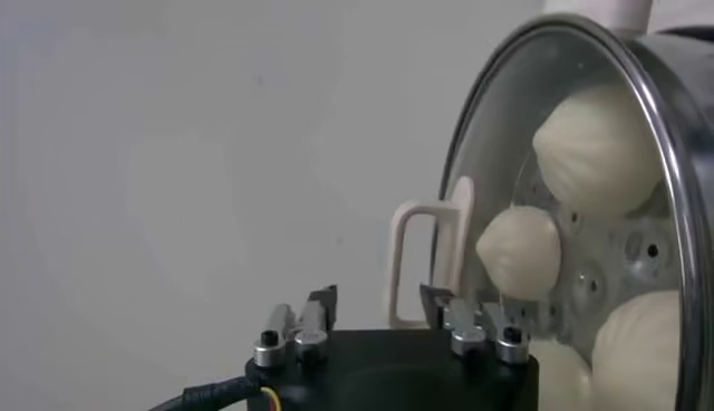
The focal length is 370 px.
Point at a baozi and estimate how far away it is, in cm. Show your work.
Location: (519, 241)
Edge pixels: (518, 207), (518, 298)
Size in the image = 298 - 207 = 91 px
Physical size ~ 7.0 cm
Depth = focal length * physical size / size in the image = 370 * 7.0 / 91 = 28.5 cm
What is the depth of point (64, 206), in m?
0.564
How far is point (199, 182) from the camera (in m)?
0.556
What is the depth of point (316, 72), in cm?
52.3
